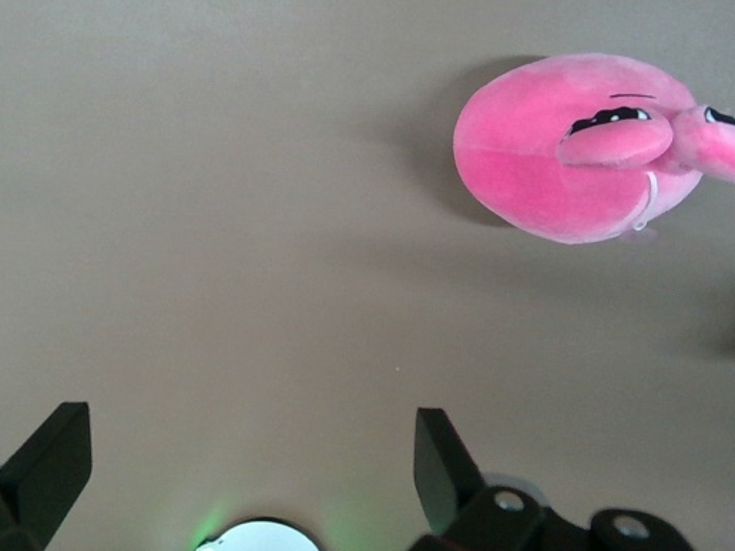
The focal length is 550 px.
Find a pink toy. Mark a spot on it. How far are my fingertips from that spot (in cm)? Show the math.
Where the fingertips would meet: pixel (252, 442), depth ≈ 16.4 cm
Pink toy: pixel (579, 145), depth ≈ 34.8 cm
Forward = object depth − fingertip depth = 34.8 − 16.4 = 18.4 cm
Right of the fingertips ≈ 19.5 cm
Down from the fingertips ≈ -11.8 cm
Distance = √(forward² + right² + down²) = √(18.4² + 19.5² + (-11.8)²) = 29.3 cm
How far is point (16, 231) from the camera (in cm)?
60.8
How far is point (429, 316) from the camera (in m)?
0.58
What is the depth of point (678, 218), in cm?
52.2
